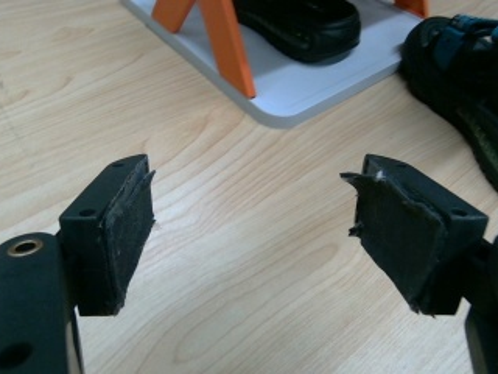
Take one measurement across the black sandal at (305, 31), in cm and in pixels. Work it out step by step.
Real size ≈ 8.8 cm
Edges: (257, 31), (358, 31)
Size in the image = 358 - 257 = 101 px
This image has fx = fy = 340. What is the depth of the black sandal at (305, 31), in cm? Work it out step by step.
Depth = focal length × real size / size in the image = 340 × 8.8 / 101 = 29.6 cm
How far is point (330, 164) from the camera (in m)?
0.233
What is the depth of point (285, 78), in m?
0.274
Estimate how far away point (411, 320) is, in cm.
17.1
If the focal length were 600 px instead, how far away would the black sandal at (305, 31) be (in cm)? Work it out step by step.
Depth = focal length × real size / size in the image = 600 × 8.8 / 101 = 52.3 cm
